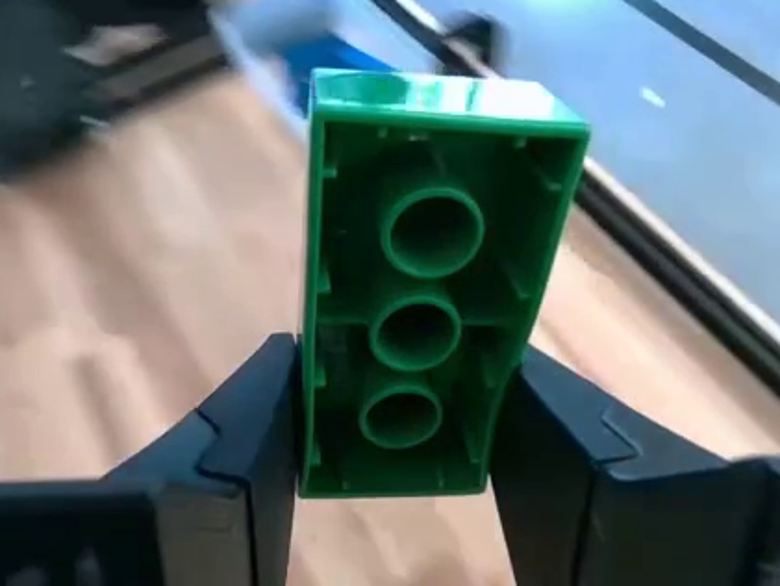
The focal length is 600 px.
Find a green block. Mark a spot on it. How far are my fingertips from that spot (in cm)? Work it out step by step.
Where the fingertips would meet: at (387, 356), depth ≈ 10.9 cm
Green block: at (447, 152), depth ≈ 8.1 cm
Forward = object depth - fingertip depth = 8.1 - 10.9 = -2.8 cm
Right of the fingertips ≈ 0.5 cm
Down from the fingertips ≈ -3.2 cm
Distance = sqrt(forward^2 + right^2 + down^2) = sqrt((-2.8)^2 + 0.5^2 + (-3.2)^2) = 4.3 cm
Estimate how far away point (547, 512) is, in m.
0.071
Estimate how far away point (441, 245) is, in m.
0.082
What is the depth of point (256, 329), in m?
0.461
